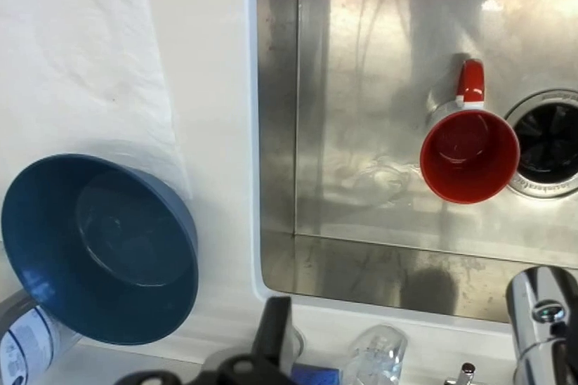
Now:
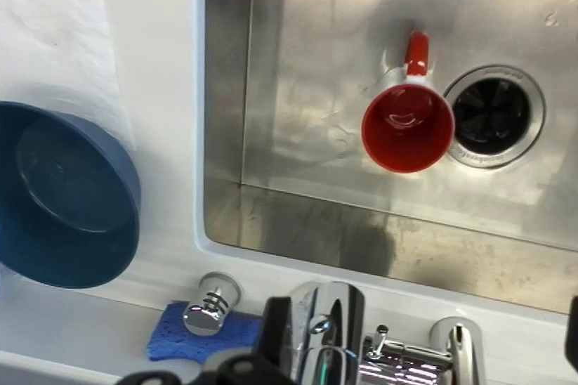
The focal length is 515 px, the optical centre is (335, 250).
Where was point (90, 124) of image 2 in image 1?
[147, 174]
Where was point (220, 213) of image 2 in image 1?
[276, 263]
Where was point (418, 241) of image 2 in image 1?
[486, 278]
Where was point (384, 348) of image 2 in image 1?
out of view
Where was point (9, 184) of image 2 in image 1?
[68, 242]
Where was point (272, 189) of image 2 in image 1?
[326, 236]
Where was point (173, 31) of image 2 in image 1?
[228, 75]
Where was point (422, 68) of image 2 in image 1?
[479, 95]
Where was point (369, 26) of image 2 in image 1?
[414, 64]
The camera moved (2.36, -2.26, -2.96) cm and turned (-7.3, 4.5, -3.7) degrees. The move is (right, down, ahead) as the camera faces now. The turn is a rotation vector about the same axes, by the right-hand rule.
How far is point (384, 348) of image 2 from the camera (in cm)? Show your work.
In image 1: out of view, so can't triangulate
Estimated depth ≈ 47.8 cm
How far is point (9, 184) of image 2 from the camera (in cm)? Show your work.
In image 1: (68, 242)
Lens distortion: small
Corrected for the turn = (68, 242) rotated by (7.3, -4.5, 3.7) degrees = (14, 154)
Disparity in y = 154 − 184 = -30 px
Pixels from centre = 154 − 250 = -96 px
Depth = (focal length × move down − pixels from centre × move ahead) ÷ disparity = (515 × (-2.26) − (-96) × (-2.96)) ÷ (-30) = (-1163.9 − 284.16) ÷ (-30) = -1448.06 ÷ (-30) = 48.3 cm
